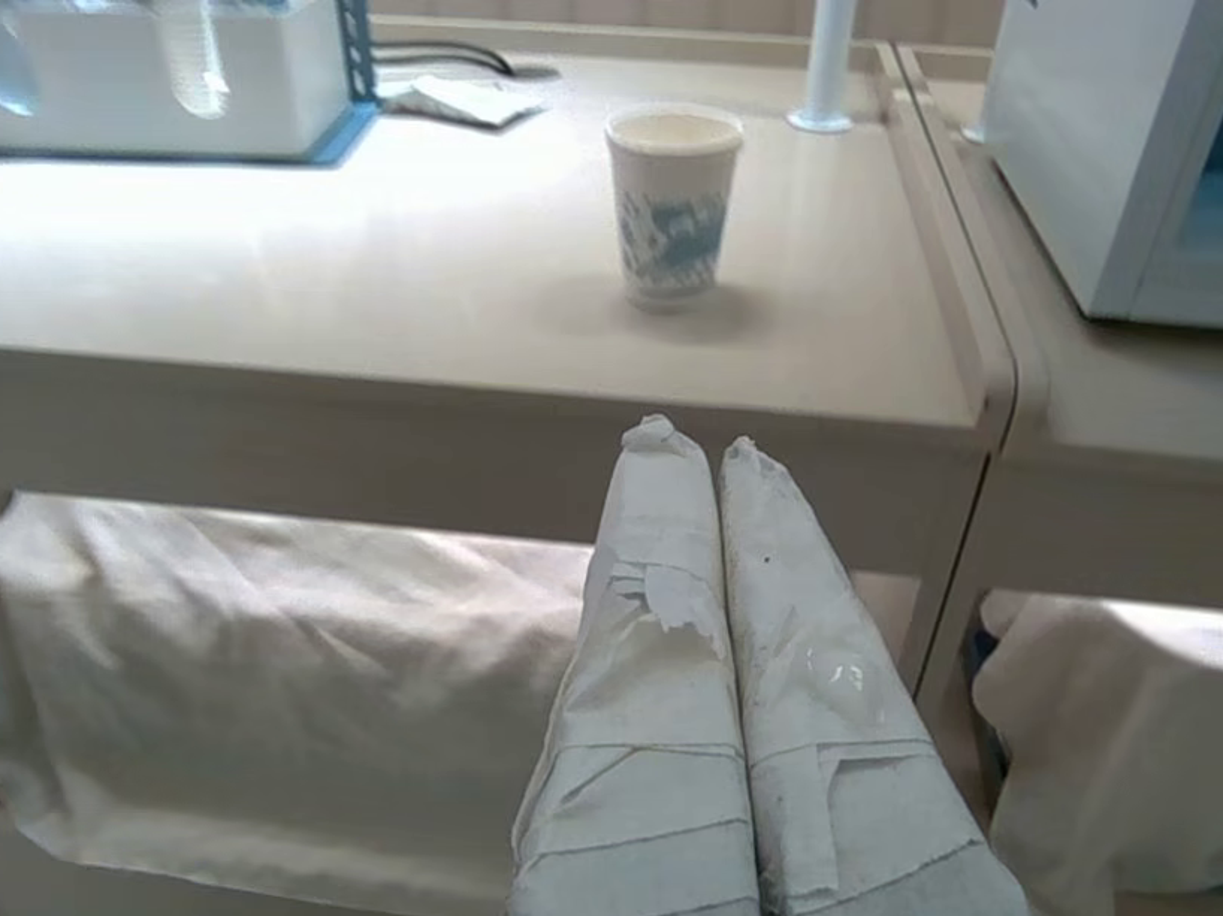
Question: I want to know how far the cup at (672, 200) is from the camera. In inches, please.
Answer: Approx. 20.2 inches

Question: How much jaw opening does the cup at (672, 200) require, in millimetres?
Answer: Approx. 62 millimetres

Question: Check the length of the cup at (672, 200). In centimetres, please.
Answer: Approx. 10.6 centimetres

